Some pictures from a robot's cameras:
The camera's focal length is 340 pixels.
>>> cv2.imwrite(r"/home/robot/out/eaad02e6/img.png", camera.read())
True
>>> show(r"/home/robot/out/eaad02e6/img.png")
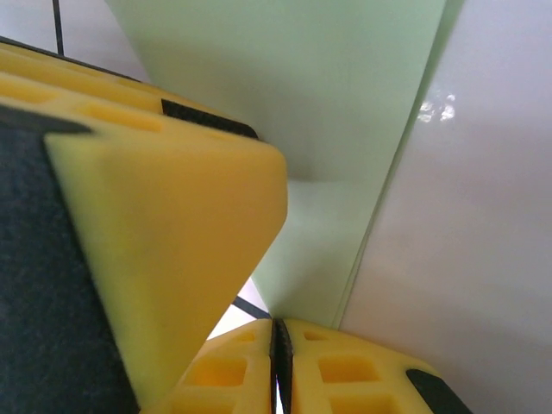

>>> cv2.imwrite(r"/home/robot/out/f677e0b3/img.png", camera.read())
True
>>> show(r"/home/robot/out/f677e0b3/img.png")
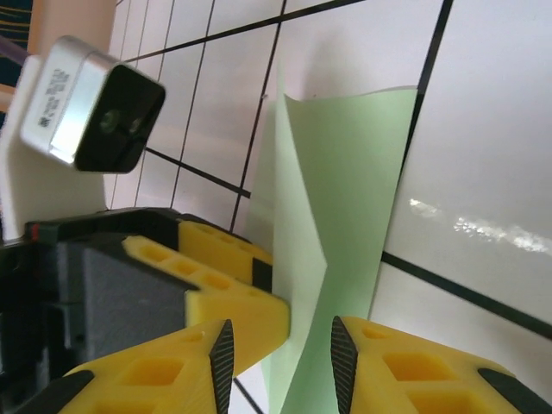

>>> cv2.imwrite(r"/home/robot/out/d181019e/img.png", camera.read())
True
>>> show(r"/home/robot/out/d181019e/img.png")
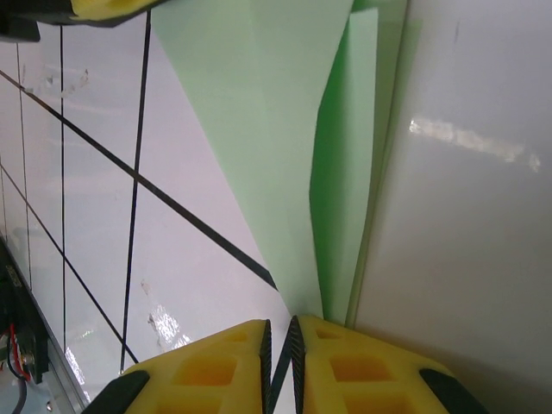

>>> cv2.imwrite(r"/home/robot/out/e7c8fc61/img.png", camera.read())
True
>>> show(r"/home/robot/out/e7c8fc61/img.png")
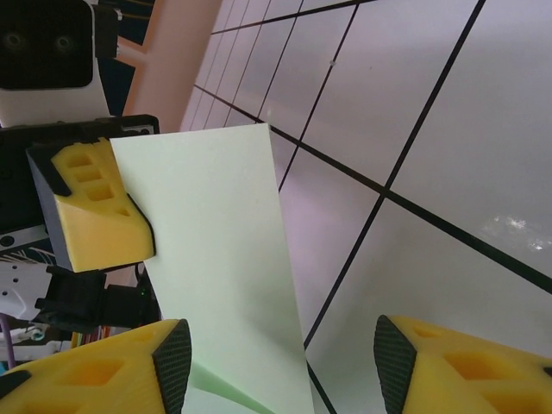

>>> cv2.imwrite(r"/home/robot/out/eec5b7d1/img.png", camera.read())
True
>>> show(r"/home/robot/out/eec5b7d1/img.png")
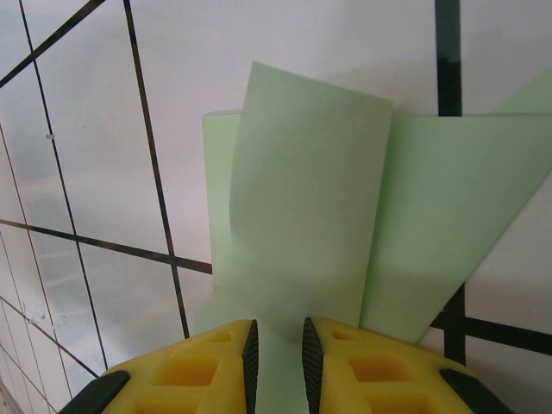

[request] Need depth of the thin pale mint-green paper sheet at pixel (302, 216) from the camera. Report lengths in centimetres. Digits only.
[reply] 8.5
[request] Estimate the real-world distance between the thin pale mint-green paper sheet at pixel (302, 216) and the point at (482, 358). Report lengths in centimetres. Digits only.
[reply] 4.8
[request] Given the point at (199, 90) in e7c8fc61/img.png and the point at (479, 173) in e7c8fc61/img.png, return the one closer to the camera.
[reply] point at (479, 173) in e7c8fc61/img.png
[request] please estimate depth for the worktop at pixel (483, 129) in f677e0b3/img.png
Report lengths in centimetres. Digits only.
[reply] 10.2
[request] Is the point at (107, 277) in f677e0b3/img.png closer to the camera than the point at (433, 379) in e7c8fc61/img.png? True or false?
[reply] False.
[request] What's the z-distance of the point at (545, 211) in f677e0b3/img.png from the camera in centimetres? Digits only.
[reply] 8.8
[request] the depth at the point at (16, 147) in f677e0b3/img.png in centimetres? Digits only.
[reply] 11.8
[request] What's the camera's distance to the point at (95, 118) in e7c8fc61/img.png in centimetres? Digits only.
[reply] 18.5
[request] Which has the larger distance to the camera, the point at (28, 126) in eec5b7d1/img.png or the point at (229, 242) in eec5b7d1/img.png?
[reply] point at (28, 126) in eec5b7d1/img.png
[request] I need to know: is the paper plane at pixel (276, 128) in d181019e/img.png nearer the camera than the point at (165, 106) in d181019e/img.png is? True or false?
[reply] True.
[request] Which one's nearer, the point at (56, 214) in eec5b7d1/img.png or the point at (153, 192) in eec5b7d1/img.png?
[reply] point at (153, 192) in eec5b7d1/img.png
